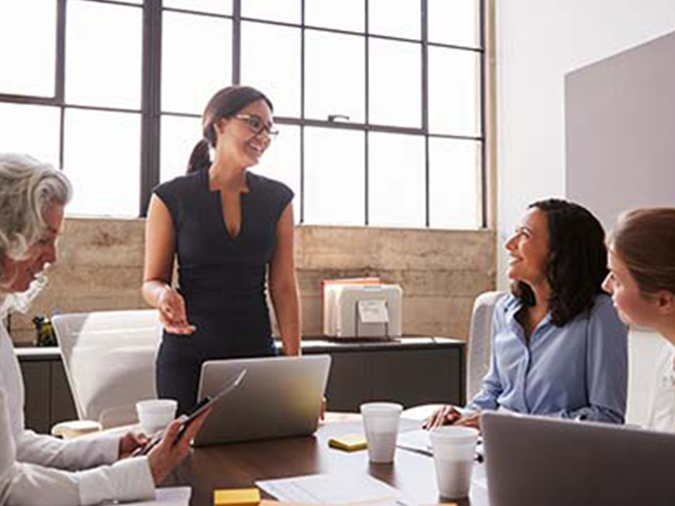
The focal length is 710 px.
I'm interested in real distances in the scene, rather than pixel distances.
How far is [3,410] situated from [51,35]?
10.0 ft

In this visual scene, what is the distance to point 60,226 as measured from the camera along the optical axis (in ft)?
4.24

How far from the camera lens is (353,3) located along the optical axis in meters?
4.31

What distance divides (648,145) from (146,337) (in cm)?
236

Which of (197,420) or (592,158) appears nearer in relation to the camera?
(197,420)

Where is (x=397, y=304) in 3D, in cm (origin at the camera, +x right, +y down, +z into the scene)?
(31, 27, 375)

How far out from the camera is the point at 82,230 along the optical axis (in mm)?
3526

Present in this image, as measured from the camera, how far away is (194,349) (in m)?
1.89

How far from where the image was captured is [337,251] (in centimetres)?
404

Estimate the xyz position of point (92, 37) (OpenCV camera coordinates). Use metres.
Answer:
(-1.29, -1.14, 3.74)

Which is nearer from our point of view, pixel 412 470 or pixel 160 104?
pixel 412 470

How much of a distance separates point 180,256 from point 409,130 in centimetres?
269

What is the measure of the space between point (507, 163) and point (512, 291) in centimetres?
259

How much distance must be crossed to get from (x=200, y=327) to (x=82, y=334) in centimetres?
59

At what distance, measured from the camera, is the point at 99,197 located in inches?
146

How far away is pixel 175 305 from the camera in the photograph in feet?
5.63

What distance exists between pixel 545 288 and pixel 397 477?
75 centimetres

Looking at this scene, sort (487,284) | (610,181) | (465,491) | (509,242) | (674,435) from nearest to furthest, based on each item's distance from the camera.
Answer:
(674,435) < (465,491) < (509,242) < (610,181) < (487,284)

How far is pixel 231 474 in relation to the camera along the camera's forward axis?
135 centimetres

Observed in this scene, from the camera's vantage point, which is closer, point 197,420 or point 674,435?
point 674,435

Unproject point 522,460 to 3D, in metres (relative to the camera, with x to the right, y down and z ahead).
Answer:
(0.24, 0.27, 0.91)

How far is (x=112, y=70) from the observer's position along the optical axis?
12.3 feet

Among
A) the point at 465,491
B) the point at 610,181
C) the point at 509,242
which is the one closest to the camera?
the point at 465,491
